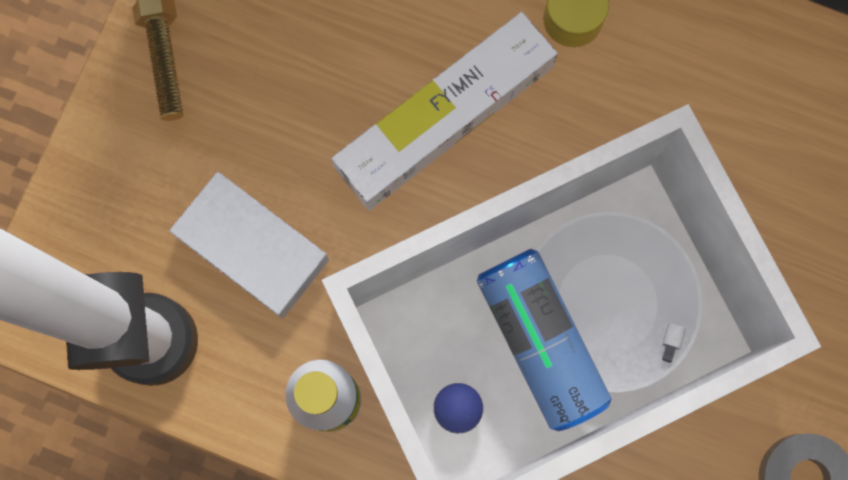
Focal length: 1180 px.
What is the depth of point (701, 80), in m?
1.004
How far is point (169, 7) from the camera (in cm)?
99.1
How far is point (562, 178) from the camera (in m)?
0.866
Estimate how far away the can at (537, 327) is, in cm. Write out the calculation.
Real size ≈ 13.3 cm
Edges: (504, 261), (584, 421)
Apparent size = √((584 − 504)² + (421 − 261)²) = 179 px
Distance = focal length × real size / apparent size = 1180 × 13.3 / 179 = 87.7 cm
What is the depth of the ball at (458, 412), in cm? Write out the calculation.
Real size ≈ 3.9 cm
Edges: (458, 383), (458, 433)
Apparent size = 433 − 383 = 50 px
Distance = focal length × real size / apparent size = 1180 × 3.9 / 50 = 92.0 cm
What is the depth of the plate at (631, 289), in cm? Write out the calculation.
Real size ≈ 13.9 cm
Edges: (592, 213), (672, 369)
Apparent size = √((672 − 592)² + (369 − 213)²) = 175 px
Distance = focal length × real size / apparent size = 1180 × 13.9 / 175 = 93.7 cm
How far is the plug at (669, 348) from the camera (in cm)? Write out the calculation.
Real size ≈ 3.0 cm
Edges: (665, 361), (677, 325)
Apparent size = √((677 − 665)² + (361 − 325)²) = 38 px
Distance = focal length × real size / apparent size = 1180 × 3.0 / 38 = 93.2 cm
